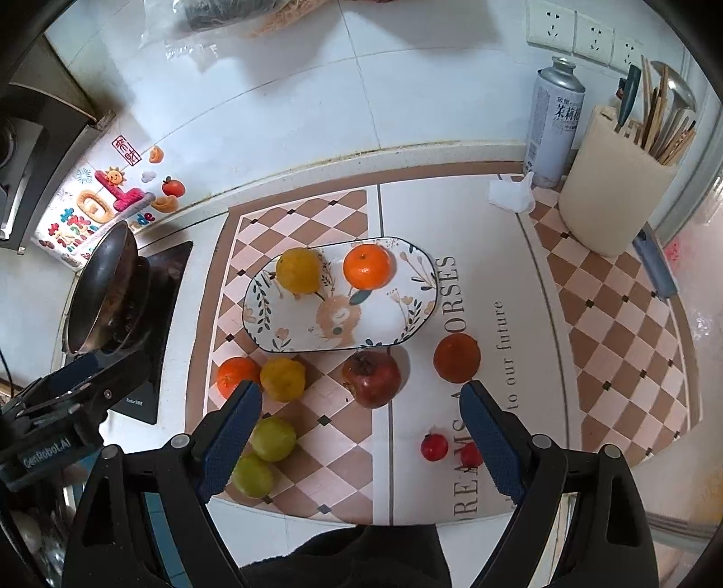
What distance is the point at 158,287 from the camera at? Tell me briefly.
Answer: 50.5 centimeters, roughly.
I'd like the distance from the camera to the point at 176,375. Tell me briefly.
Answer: 40.6 centimeters, roughly.
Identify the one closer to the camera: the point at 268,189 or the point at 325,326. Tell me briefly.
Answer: The point at 325,326 sits closer.
